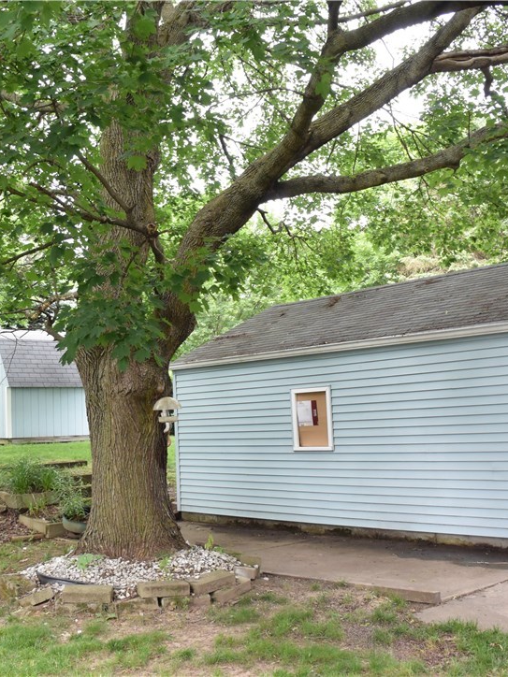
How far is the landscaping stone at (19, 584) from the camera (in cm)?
705.0
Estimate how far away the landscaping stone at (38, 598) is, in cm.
675.0
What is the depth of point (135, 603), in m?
6.433
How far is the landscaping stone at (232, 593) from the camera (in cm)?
670.0
